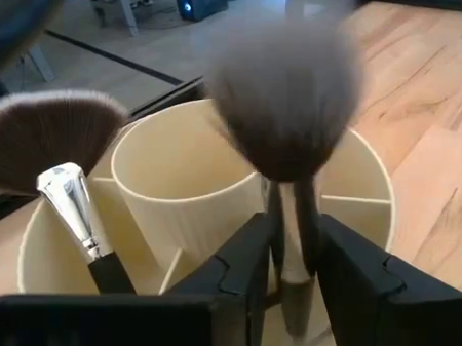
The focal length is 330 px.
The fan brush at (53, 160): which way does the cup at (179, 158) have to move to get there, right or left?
left

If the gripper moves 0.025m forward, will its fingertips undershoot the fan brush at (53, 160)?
yep

